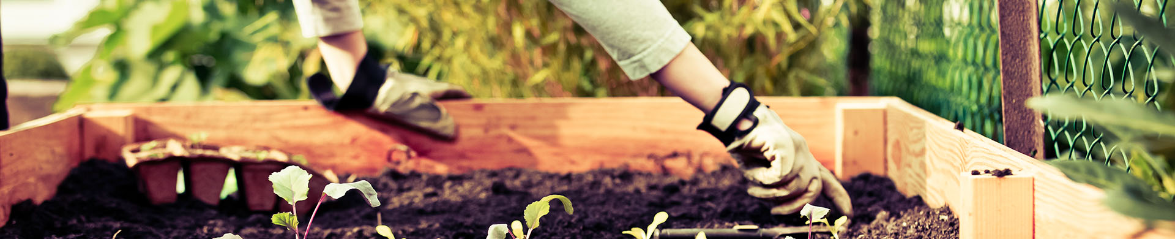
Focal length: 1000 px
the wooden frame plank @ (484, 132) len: 4 ft
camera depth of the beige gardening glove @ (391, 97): 5 ft
